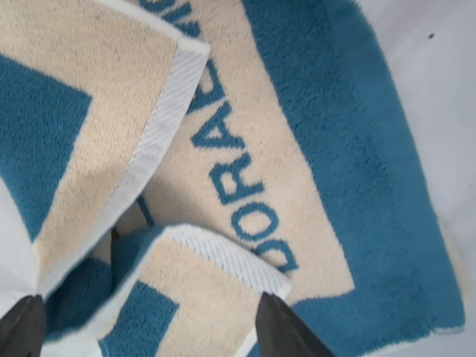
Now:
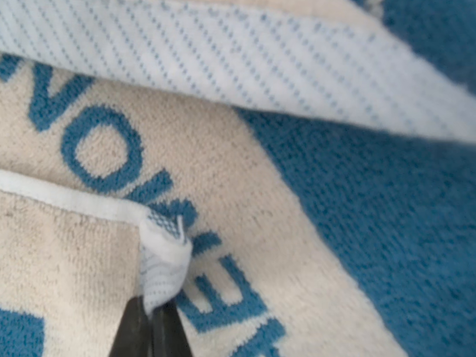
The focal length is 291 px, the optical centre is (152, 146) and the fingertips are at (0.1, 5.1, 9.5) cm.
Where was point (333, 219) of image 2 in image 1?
[264, 39]
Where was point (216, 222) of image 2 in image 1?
[209, 37]
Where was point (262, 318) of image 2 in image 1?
[221, 101]
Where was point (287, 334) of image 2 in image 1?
[232, 111]
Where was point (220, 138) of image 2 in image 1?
out of view
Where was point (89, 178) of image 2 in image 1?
[144, 1]
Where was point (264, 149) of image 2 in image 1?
out of view
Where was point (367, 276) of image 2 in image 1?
[275, 73]
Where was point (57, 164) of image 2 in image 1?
out of view
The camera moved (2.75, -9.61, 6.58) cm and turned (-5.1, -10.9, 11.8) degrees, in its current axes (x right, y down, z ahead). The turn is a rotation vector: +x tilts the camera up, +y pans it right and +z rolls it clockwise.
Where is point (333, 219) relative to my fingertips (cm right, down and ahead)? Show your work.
Match in image 1: (264, 39)
Lens distortion: small, but non-square pixels can throw off triangulation
Estimated depth ~ 8.0 cm
Right of the camera = (x - centre x) * depth / focal length = (333 - 152) * 8.0 / 291 = 5.0 cm
Down from the camera = (y - centre y) * depth / focal length = (219 - 146) * 8.0 / 291 = 2.0 cm
Offset = (right, down, depth) - fingertips = (5.0, 2.0, 8.0) - (0.1, 5.1, 9.5) = (4.9, -3.1, -1.5) cm
Between the fingers? no
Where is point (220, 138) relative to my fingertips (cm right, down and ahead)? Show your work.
Match in image 1: out of view, so can't triangulate
Estimated depth ~ 8.3 cm
Right of the camera = (x - centre x) * depth / focal length = (220 - 152) * 8.3 / 291 = 1.9 cm
Down from the camera = (y - centre y) * depth / focal length = (138 - 146) * 8.3 / 291 = -0.2 cm
Offset = (right, down, depth) - fingertips = (1.9, -0.2, 8.3) - (0.1, 5.1, 9.5) = (1.8, -5.3, -1.2) cm
Between the fingers? no
